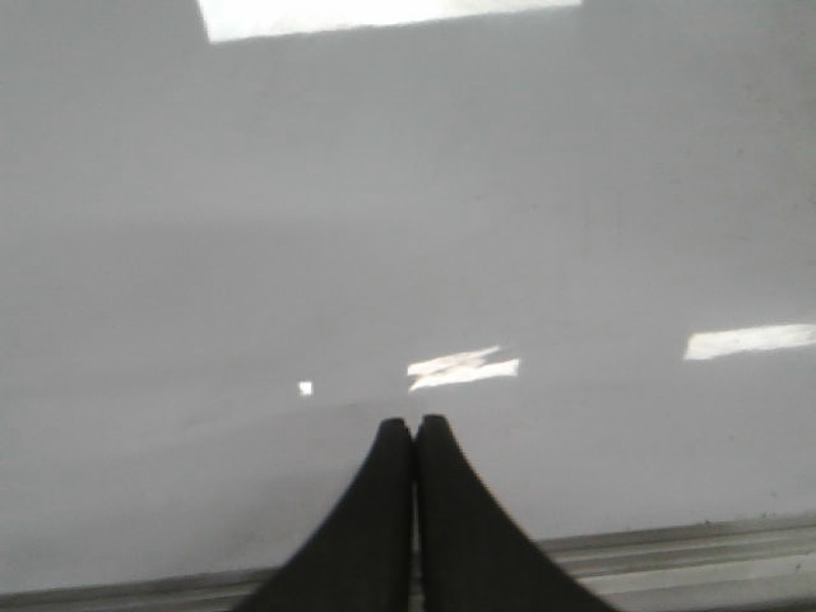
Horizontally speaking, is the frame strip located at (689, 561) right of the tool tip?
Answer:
Yes.
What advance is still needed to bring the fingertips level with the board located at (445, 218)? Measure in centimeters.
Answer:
6.1 cm.
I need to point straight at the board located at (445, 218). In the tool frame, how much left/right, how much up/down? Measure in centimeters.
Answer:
0.9 cm right / 3.2 cm up.
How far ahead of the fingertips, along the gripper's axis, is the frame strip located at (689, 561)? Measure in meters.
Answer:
0.018 m.
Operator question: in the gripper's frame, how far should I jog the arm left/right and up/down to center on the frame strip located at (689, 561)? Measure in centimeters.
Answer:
6.5 cm right / 4.1 cm down.
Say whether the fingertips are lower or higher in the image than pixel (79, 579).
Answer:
Higher.
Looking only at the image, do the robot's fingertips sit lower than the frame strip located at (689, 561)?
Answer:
No.
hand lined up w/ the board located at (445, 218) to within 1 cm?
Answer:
No.
